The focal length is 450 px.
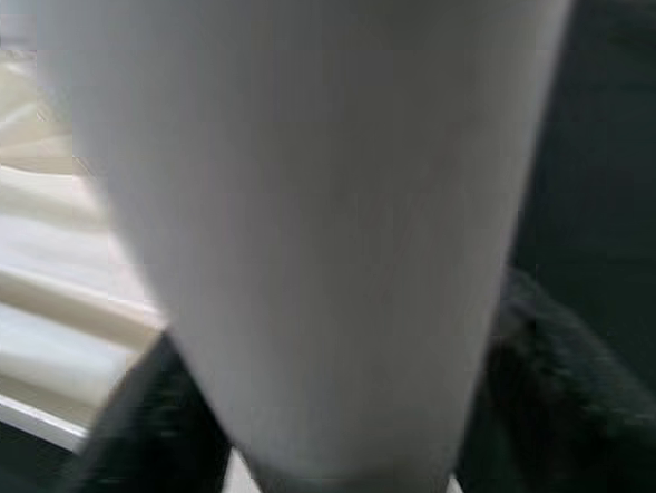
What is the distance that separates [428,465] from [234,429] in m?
0.029

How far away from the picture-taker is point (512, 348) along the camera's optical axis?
67 millimetres

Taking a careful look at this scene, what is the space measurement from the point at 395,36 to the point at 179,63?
2.3 cm

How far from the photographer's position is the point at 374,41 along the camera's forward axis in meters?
0.045

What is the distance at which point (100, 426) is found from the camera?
60 millimetres

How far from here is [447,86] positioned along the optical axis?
4.8cm

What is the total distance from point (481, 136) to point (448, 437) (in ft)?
0.143

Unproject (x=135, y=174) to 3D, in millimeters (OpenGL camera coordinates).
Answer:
(-23, 8, -53)

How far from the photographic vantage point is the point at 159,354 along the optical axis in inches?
2.67

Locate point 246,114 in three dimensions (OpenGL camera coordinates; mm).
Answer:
(-9, 14, -48)

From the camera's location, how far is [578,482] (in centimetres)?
6.1

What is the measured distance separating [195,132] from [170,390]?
0.036 metres

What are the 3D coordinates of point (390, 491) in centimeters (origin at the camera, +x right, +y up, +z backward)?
(0.9, -3.5, -6.4)

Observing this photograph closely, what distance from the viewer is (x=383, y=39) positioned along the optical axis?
4.5 cm

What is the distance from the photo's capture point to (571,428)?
2.41 inches

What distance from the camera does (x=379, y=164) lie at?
0.049 m

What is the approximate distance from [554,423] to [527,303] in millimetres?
17
